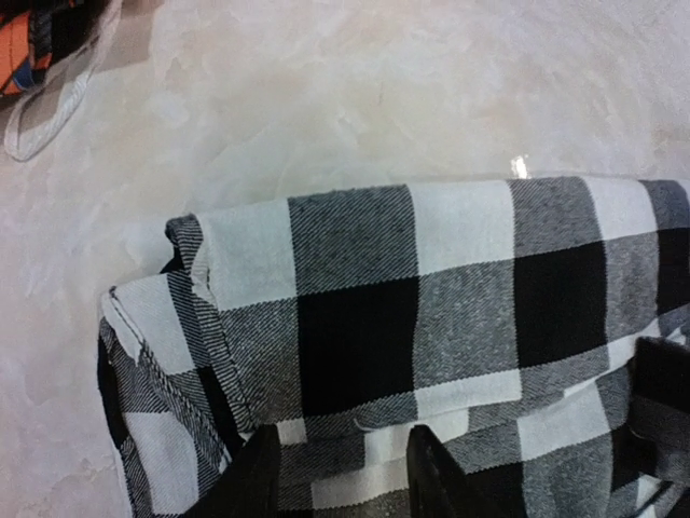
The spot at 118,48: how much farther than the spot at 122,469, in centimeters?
4.5 cm
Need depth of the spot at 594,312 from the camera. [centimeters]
11.6 cm
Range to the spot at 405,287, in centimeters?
11.5 cm
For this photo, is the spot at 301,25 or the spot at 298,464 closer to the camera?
the spot at 298,464
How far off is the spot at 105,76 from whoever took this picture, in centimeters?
14.3 cm
